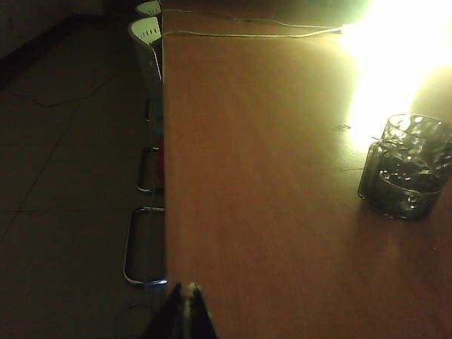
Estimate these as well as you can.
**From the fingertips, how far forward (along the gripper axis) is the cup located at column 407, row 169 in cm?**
23.9 centimetres

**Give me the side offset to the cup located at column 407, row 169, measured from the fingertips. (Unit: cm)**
Right by 20.0 centimetres

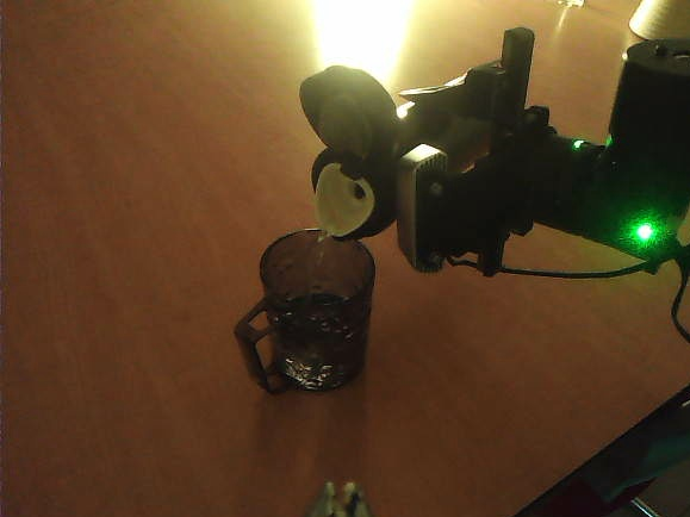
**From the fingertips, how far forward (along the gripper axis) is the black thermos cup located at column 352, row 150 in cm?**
24.3 centimetres

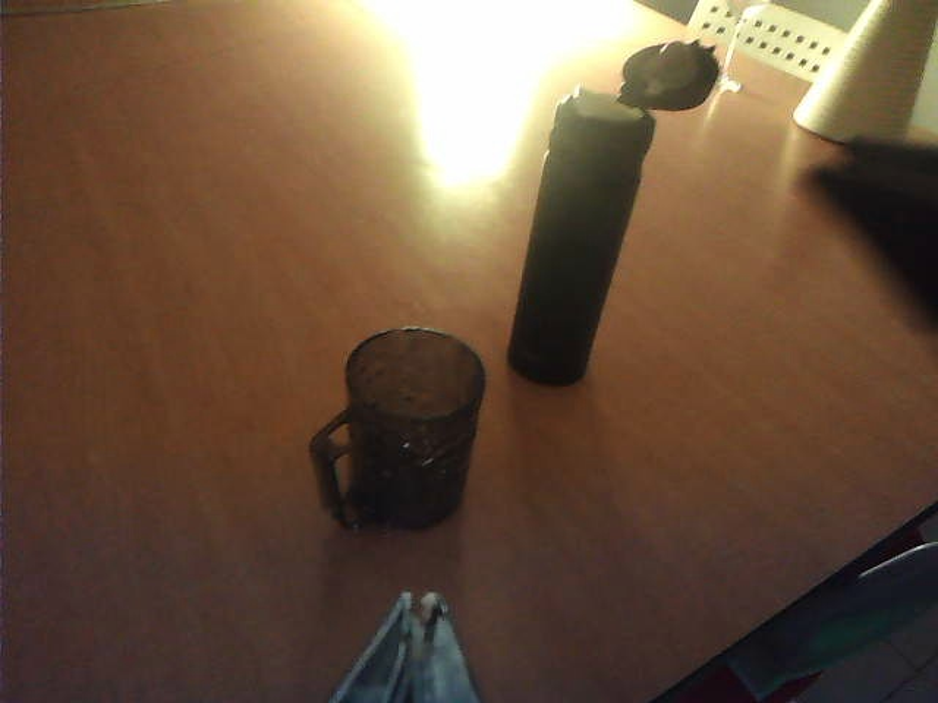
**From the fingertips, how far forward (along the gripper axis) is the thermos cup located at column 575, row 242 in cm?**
36.5 centimetres

